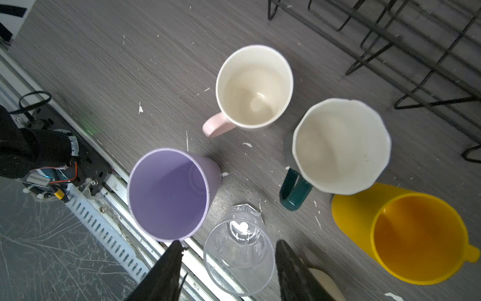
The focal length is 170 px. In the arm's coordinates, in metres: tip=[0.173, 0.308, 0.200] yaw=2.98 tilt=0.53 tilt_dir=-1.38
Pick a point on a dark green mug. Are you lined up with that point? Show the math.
Dark green mug: at (341, 145)
Going straight down, the gripper lands at: (250, 187)
Gap right in the image ~ 0.116 m
Gap up in the image ~ 0.060 m
Image right, in the arm's axes = (cos(yaw), sin(yaw)) = (cos(2.98), sin(2.98)) = (-0.987, 0.161)
Image up, in the arm's axes = (-sin(yaw), cos(yaw)) = (-0.161, -0.987)
Move = gap right * image right + gap up * image up = 0.116 * (-0.987, 0.161) + 0.060 * (-0.161, -0.987) = (-0.124, -0.041) m
Goal = tip + move = (0.173, 0.308) + (-0.124, -0.041) = (0.049, 0.267) m
Length of the move = sqrt((-0.124)**2 + (-0.041)**2) = 0.131 m
Lined up (within 0.02 m)? 0.131 >= 0.02, so no
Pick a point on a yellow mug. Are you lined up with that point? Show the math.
Yellow mug: at (406, 234)
Going straight down, the gripper lands at: (250, 187)
Gap right in the image ~ 0.191 m
Gap up in the image ~ -0.041 m
Image right, in the arm's axes = (cos(yaw), sin(yaw)) = (cos(2.98), sin(2.98)) = (-0.987, 0.161)
Image up, in the arm's axes = (-sin(yaw), cos(yaw)) = (-0.161, -0.987)
Move = gap right * image right + gap up * image up = 0.191 * (-0.987, 0.161) + (-0.041) * (-0.161, -0.987) = (-0.182, 0.071) m
Goal = tip + move = (0.173, 0.308) + (-0.182, 0.071) = (-0.009, 0.379) m
Length of the move = sqrt((-0.182)**2 + 0.071**2) = 0.195 m
Lined up (within 0.02 m)? 0.195 >= 0.02, so no
